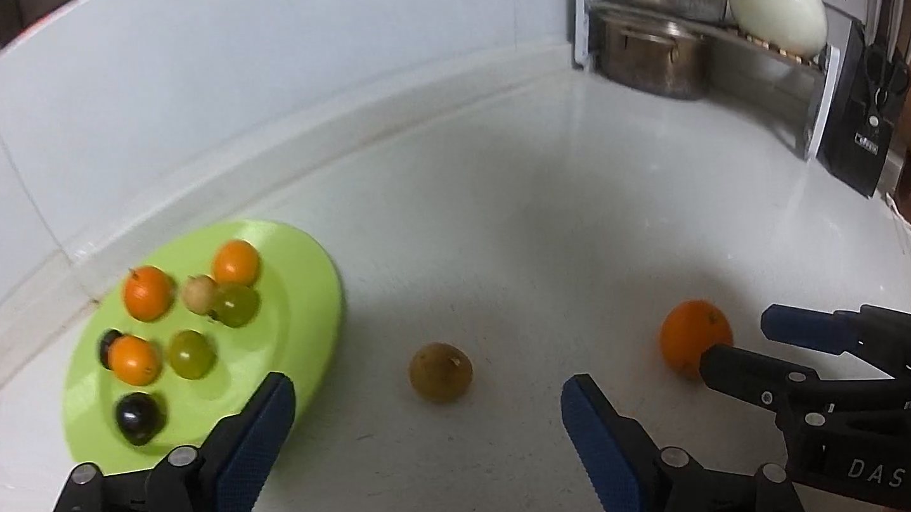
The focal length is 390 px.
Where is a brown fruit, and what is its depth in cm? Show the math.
Position in the image: (440, 373)
Endpoints: (411, 358), (468, 387)
Apparent span = sqrt((468 - 411)^2 + (387 - 358)^2) = 64 px
Actual span: about 2.9 cm
Depth = focal length * actual span / apparent span = 390 * 2.9 / 64 = 17.7 cm
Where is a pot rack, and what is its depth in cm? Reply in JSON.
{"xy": [705, 34], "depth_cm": 35.7}
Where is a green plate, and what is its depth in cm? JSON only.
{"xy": [312, 288], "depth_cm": 22.2}
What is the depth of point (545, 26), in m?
0.481
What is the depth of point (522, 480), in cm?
14.8
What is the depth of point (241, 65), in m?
0.275
